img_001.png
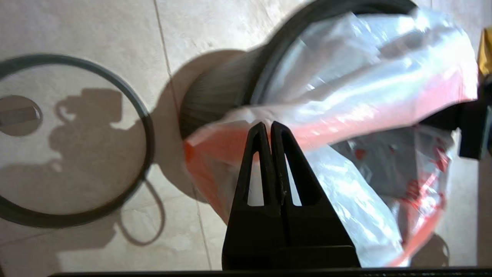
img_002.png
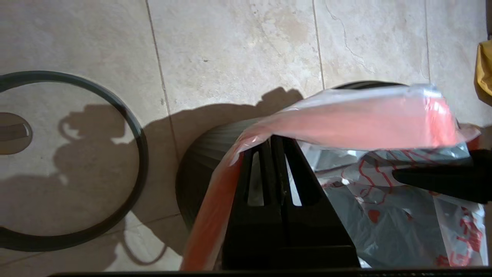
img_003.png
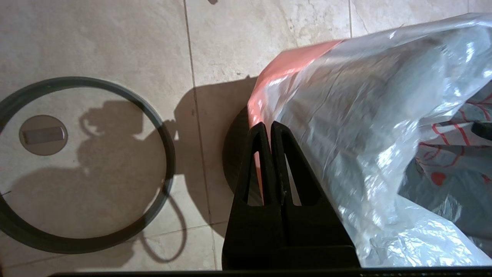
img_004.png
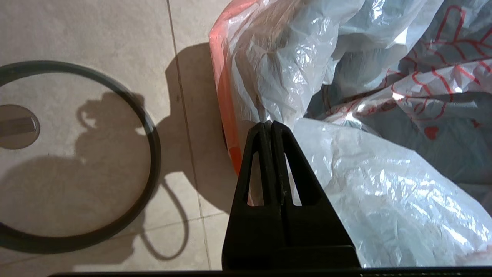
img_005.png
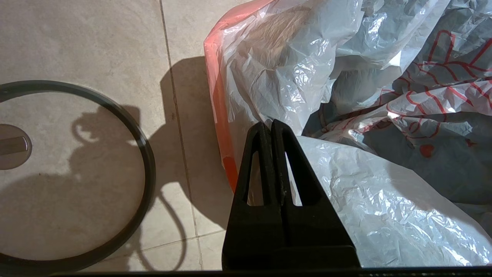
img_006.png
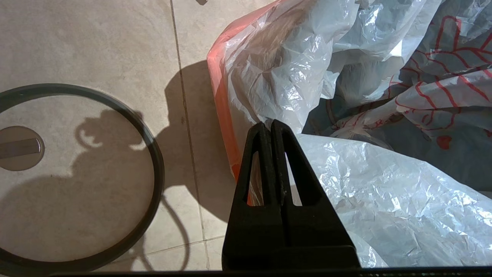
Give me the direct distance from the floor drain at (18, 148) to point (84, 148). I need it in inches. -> 2.9 in
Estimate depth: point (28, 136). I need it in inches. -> 12.9 in
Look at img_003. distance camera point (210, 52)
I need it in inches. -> 16.3 in
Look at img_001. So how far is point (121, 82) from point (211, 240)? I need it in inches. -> 12.5 in
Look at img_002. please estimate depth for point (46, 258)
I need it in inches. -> 14.5 in
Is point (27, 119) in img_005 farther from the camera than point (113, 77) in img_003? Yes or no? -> no
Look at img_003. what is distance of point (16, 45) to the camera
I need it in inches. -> 13.5 in
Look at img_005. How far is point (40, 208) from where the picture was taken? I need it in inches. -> 13.1 in
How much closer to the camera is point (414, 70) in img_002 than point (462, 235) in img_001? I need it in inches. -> 4.8 in
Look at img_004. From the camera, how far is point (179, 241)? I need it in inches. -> 14.7 in
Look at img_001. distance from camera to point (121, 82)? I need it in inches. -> 15.5 in
